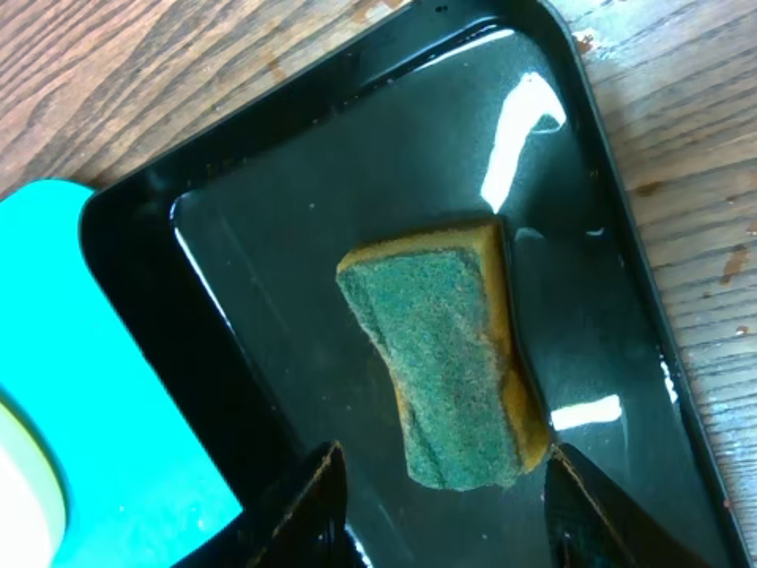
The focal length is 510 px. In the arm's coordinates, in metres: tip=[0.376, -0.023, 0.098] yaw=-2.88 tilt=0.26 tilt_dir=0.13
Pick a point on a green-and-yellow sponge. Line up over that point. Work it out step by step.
Green-and-yellow sponge: pixel (448, 355)
Where the gripper would land: (518, 272)
Offset right in the image: about -0.019 m
Offset up in the image: about -0.023 m
Image right, in the arm's axes = (cos(yaw), sin(yaw)) = (cos(-2.88), sin(-2.88)) = (-0.966, -0.259)
Image up, in the arm's axes = (-sin(yaw), cos(yaw)) = (0.259, -0.966)
Move = offset right * image right + offset up * image up = -0.019 * (-0.966, -0.259) + (-0.023) * (0.259, -0.966) = (0.012, 0.027) m
Target = tip + move = (0.376, -0.023) + (0.012, 0.027) = (0.388, 0.004) m
Length of the move = sqrt(0.012^2 + 0.027^2) = 0.030 m
Lined up already (within 0.02 m)? 0.030 >= 0.02, so no
